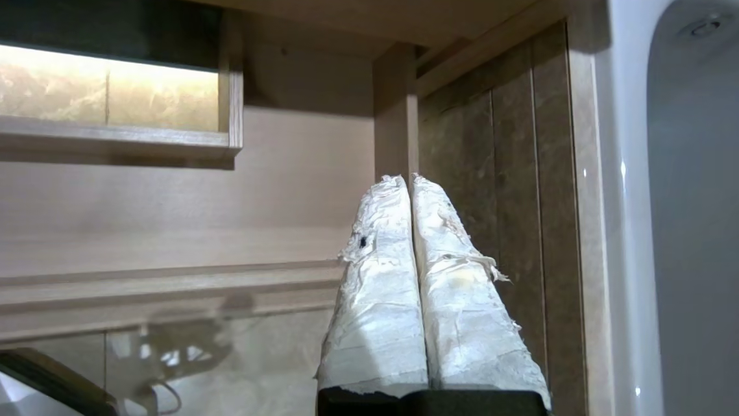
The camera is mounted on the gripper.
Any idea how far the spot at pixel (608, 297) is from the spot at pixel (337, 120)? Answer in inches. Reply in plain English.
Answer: The 3D distance between the spot at pixel (608, 297) and the spot at pixel (337, 120) comes to 18.7 in.
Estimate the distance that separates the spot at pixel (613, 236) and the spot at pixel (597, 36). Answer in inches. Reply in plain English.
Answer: In the real scene, the spot at pixel (613, 236) and the spot at pixel (597, 36) are separated by 10.0 in, point to point.
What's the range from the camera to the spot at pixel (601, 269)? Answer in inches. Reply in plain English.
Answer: The camera sees the spot at pixel (601, 269) at a depth of 19.9 in.
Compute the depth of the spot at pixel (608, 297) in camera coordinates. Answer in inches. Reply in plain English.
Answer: The distance between the lens and the spot at pixel (608, 297) is 19.8 in.
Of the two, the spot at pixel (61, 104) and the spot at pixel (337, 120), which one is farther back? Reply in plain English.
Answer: Between the spot at pixel (61, 104) and the spot at pixel (337, 120), the more distant from the lens is the spot at pixel (337, 120).
